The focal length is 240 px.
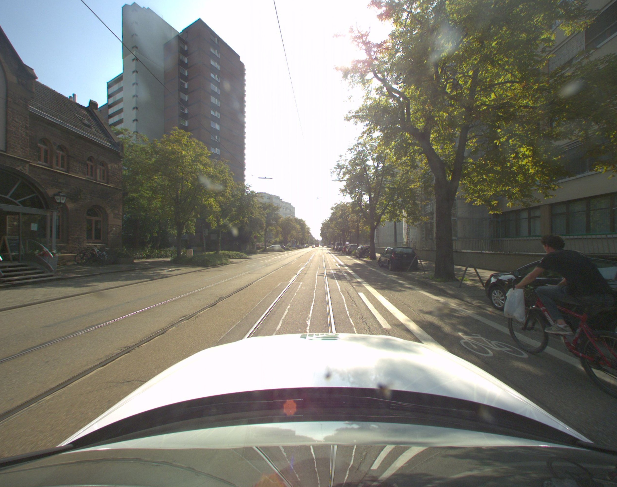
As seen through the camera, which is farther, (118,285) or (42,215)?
(42,215)

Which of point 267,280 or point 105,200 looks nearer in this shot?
point 267,280

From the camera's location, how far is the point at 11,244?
10.5 meters

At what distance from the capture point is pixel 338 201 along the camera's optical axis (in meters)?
55.3

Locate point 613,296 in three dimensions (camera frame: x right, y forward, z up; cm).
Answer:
(317, 235, -54)

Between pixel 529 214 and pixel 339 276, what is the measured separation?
67.0 feet

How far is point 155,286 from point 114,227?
11193 mm

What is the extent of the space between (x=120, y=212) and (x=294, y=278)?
15.5m

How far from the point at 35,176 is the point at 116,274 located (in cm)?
657

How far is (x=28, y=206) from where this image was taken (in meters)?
11.1

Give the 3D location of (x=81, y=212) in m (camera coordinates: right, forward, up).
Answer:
(-13.97, 15.15, 1.90)

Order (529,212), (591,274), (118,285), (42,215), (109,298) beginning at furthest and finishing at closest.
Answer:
1. (529,212)
2. (42,215)
3. (118,285)
4. (109,298)
5. (591,274)

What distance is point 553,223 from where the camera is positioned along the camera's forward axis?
18.3 m

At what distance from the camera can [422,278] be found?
10115mm

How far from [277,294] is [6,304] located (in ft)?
24.3

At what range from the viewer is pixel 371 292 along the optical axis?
297 inches

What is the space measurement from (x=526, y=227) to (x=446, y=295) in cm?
2072

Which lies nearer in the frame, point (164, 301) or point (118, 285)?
point (164, 301)

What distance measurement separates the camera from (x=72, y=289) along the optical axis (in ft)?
29.4

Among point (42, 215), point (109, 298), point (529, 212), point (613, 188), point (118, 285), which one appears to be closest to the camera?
point (109, 298)

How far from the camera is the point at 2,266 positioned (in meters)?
9.58

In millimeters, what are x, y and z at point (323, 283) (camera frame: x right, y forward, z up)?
(604, 9554, -1578)

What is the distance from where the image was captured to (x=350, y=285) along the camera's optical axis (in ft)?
29.1
